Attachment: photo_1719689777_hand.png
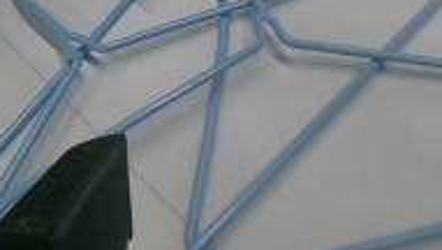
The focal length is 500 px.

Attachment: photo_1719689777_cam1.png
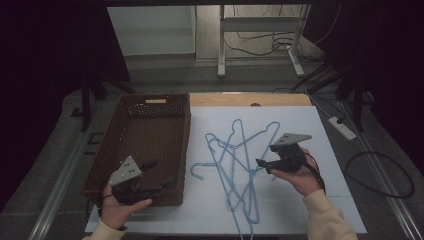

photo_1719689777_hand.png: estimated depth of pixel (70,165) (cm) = 8.8
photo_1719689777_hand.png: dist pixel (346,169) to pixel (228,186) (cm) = 4.9
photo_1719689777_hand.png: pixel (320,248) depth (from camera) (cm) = 18.8
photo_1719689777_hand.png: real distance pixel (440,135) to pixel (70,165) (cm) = 17.2
